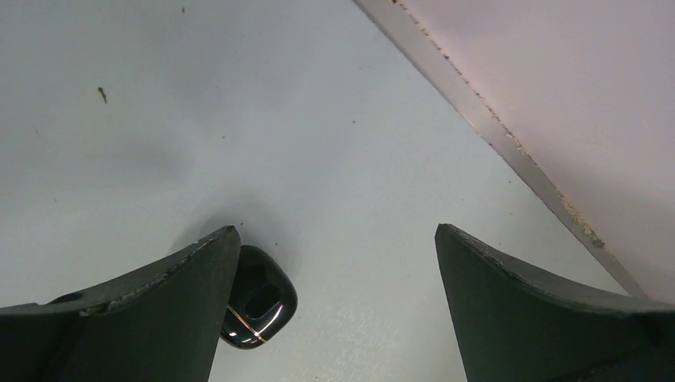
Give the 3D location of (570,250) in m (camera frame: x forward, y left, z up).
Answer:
(0.355, -0.240, -0.062)

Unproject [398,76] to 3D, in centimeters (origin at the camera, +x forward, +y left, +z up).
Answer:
(20.9, -3.6, 7.1)

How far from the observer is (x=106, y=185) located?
149 millimetres

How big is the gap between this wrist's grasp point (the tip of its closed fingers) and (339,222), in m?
0.061

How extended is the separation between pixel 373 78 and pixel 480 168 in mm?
117

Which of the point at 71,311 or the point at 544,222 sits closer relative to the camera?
the point at 71,311

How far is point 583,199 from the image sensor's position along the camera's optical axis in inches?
12.21

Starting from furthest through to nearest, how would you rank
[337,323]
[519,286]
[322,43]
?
[337,323], [322,43], [519,286]

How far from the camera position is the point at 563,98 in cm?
20.5

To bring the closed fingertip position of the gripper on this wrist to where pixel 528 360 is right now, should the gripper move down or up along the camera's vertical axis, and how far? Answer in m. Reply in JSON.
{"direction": "down", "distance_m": 0.019}

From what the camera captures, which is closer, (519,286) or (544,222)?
(519,286)

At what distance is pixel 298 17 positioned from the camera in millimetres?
174

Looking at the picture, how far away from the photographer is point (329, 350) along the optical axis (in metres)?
0.228

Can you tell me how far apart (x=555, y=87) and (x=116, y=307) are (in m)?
0.232

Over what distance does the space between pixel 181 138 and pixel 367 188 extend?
11.0 cm

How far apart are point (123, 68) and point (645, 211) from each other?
0.370 meters

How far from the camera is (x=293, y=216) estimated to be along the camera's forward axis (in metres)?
0.195

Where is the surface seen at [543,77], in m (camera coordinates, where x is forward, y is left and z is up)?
(0.198, -0.118, 0.066)

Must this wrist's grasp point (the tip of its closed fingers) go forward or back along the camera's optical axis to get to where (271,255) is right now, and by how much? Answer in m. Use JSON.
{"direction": "forward", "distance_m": 0.044}

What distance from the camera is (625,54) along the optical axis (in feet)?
0.516

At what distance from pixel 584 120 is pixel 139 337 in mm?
253

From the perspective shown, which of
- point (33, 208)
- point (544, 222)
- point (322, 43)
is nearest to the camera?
point (33, 208)

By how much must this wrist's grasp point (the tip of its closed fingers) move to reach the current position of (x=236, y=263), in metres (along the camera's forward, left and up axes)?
(-0.001, 0.044, -0.012)

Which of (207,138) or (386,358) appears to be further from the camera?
(386,358)

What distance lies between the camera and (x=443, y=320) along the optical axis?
27.8cm

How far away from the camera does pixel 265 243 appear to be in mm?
190

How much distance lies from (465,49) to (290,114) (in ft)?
0.385
